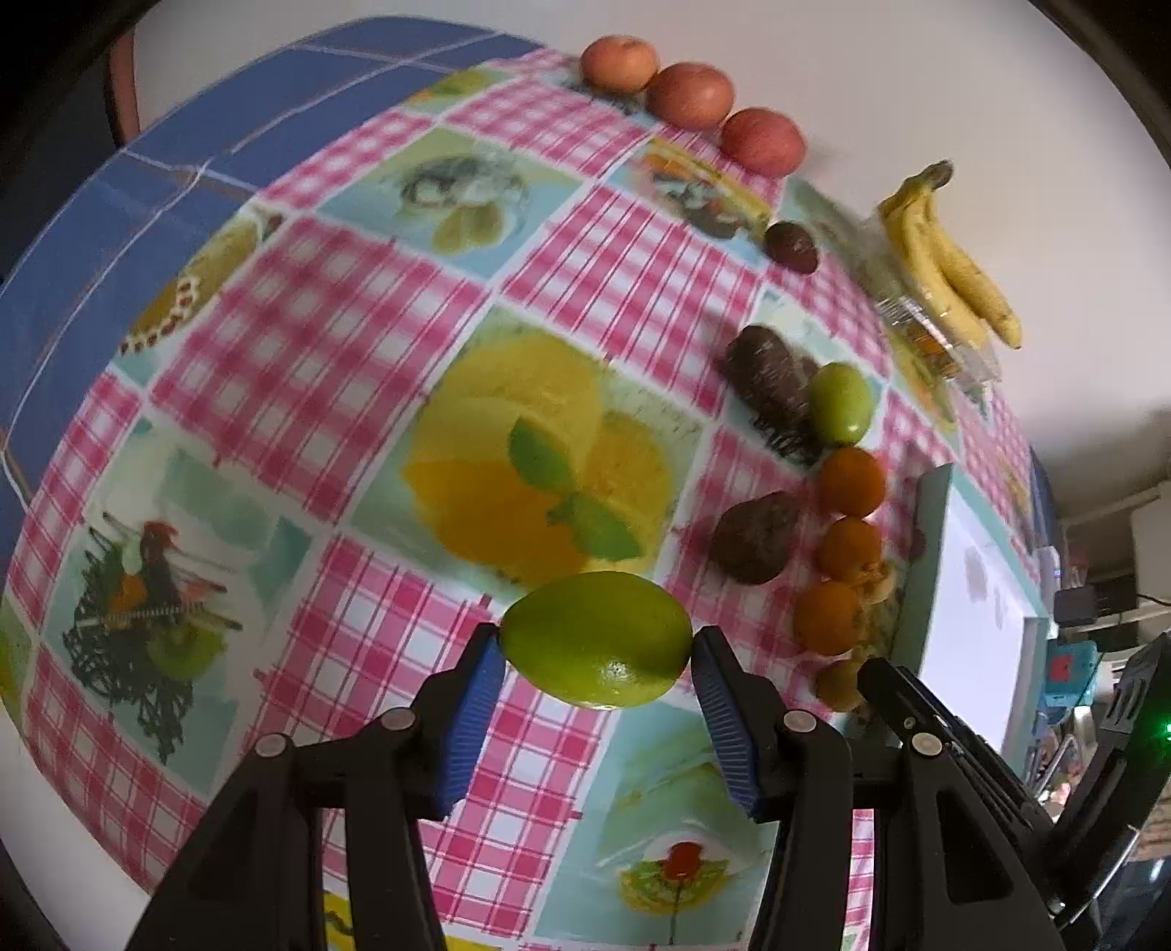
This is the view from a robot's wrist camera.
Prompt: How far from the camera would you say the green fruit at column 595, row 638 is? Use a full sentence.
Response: The estimated depth of the green fruit at column 595, row 638 from the camera is 10.2cm.

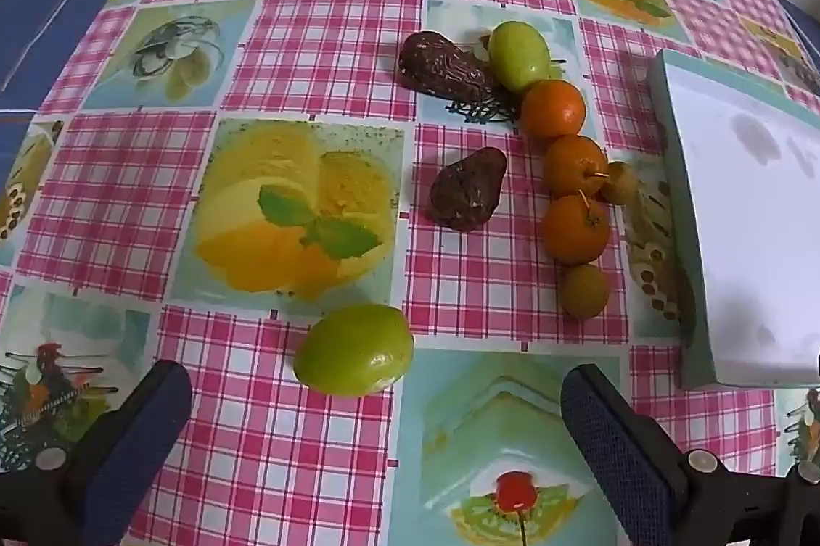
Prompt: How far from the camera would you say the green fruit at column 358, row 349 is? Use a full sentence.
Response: The estimated depth of the green fruit at column 358, row 349 from the camera is 17.0cm.

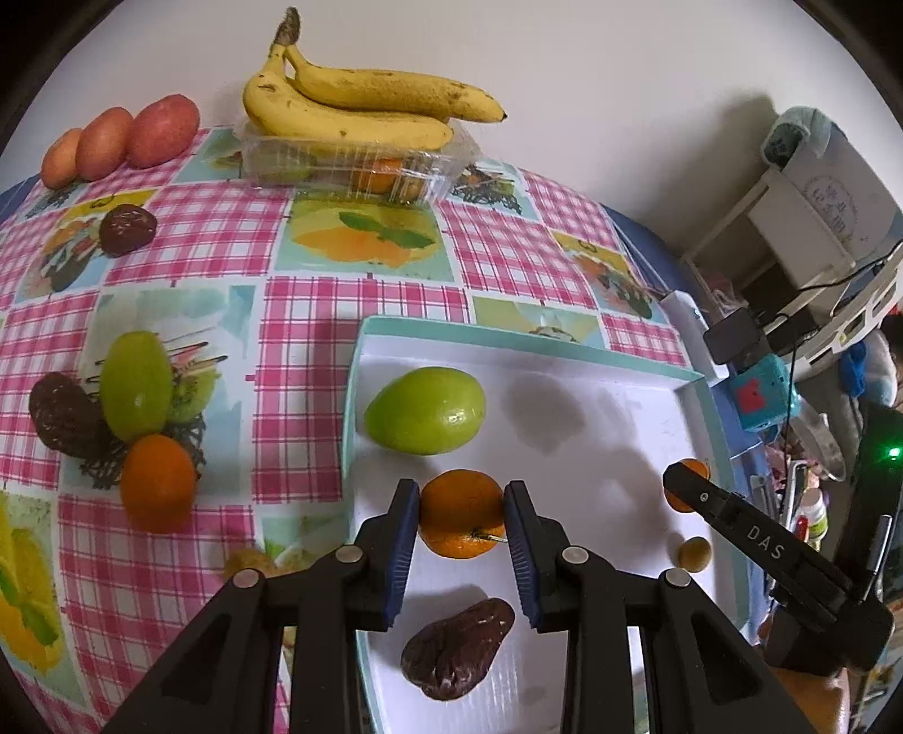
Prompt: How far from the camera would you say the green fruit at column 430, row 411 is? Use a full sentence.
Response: The estimated depth of the green fruit at column 430, row 411 from the camera is 13.6cm.

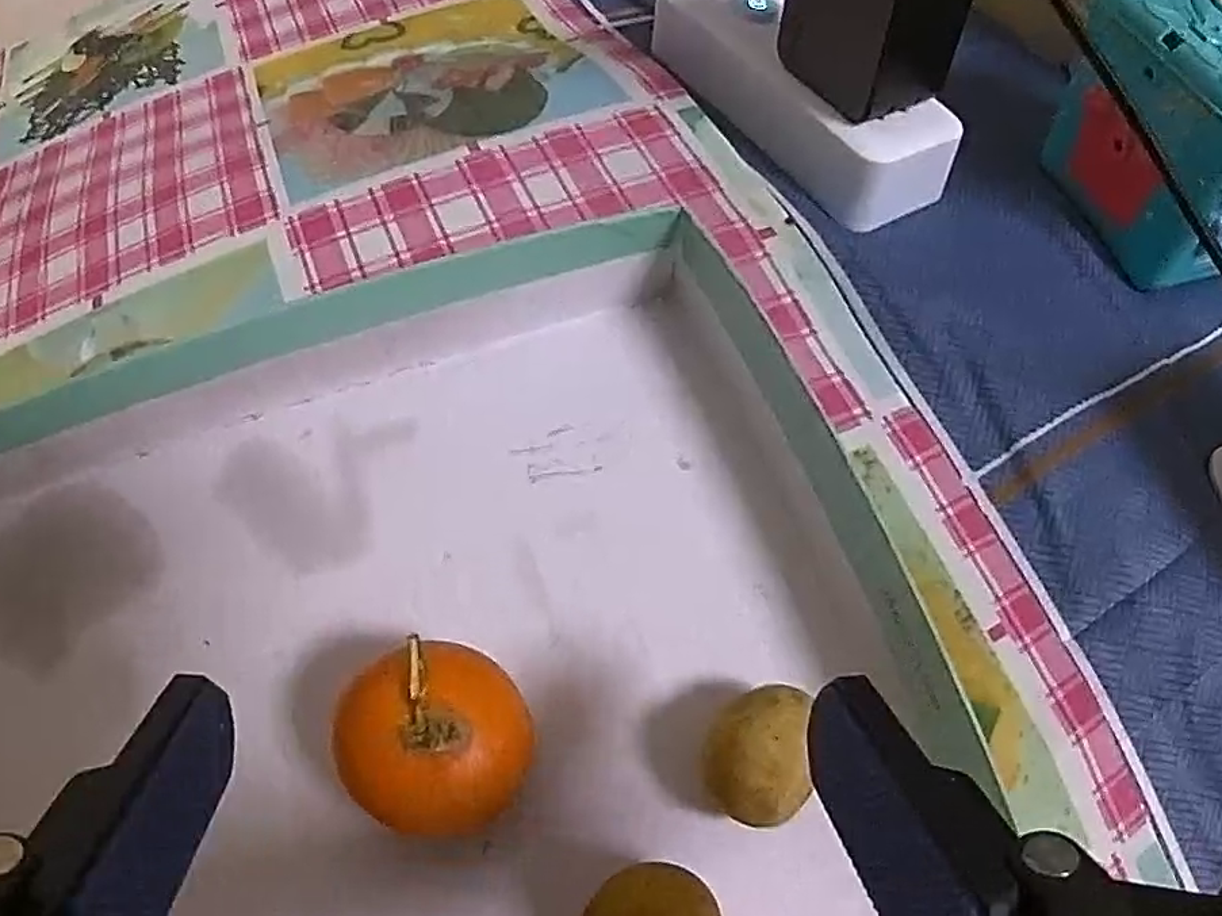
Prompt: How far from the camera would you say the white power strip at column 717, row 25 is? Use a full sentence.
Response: The estimated depth of the white power strip at column 717, row 25 from the camera is 24.0cm.

